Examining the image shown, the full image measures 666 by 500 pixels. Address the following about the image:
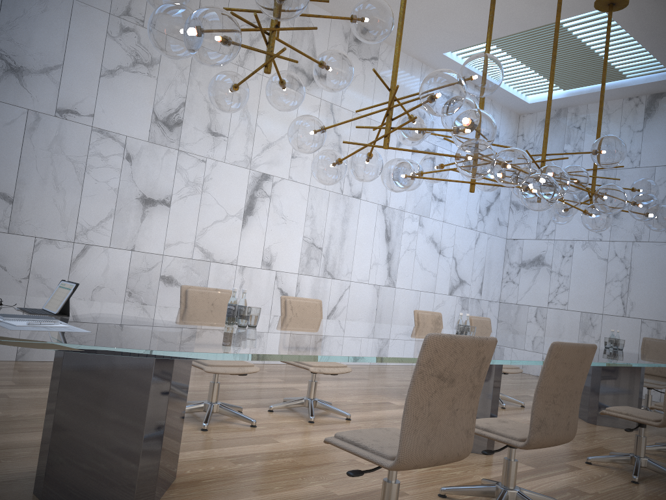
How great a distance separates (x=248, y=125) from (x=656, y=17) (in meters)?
5.33

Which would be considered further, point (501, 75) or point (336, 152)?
point (336, 152)

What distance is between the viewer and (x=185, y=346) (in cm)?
217

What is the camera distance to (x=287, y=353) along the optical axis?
233 cm

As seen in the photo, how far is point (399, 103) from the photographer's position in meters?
4.06

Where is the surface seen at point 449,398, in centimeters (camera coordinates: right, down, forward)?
(50, 63, 245)

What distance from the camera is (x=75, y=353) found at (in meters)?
2.65

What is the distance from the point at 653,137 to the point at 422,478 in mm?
8230

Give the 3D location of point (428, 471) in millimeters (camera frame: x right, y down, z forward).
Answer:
(629, 1461, 3806)

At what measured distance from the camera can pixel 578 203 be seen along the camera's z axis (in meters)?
5.81

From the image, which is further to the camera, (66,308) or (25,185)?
(25,185)

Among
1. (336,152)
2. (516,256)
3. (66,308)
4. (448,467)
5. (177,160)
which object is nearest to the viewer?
(66,308)

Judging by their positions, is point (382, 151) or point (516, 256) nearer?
point (382, 151)

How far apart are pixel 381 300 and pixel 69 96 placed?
527 cm

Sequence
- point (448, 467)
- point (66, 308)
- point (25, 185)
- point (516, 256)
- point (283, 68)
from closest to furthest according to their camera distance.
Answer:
point (66, 308) → point (448, 467) → point (25, 185) → point (283, 68) → point (516, 256)

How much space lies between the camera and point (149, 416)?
2.65m

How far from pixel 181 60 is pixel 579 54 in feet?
19.4

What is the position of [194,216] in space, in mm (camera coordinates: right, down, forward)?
(-1670, -405, 6967)

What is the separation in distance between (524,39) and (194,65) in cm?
484

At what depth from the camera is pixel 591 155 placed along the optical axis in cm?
500

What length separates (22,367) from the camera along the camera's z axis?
5.49 m

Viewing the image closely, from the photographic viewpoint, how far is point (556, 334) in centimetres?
1032

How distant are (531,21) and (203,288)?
587cm
